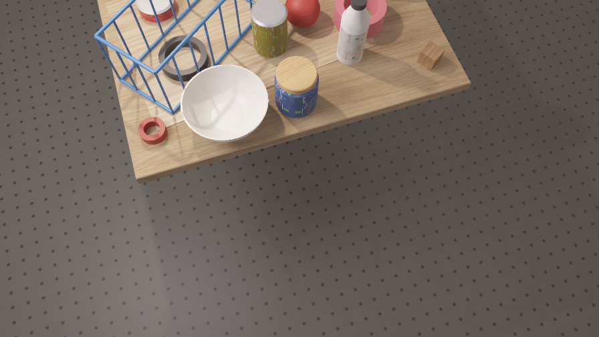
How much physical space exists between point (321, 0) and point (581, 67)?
129.5 cm

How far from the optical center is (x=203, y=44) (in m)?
1.047

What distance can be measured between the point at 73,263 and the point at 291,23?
3.482ft

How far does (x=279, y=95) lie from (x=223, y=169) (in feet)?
2.611

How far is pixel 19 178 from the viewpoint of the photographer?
1.676 m

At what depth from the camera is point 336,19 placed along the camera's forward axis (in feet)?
3.539

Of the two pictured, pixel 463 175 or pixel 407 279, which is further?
pixel 463 175

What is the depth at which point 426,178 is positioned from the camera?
170.2cm

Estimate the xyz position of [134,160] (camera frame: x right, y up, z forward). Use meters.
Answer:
(-0.325, 0.015, 0.966)

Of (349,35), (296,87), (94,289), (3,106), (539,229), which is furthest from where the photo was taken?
(3,106)

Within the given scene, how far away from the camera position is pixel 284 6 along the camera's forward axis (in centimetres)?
98.3

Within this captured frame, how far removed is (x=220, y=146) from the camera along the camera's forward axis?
0.981 metres

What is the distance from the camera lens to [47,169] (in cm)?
169.1

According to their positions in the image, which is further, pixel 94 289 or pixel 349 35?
pixel 94 289

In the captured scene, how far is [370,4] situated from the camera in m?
1.104

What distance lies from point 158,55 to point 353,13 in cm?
41.8

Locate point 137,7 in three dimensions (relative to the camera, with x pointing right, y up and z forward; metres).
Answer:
(-0.356, 0.355, 1.074)
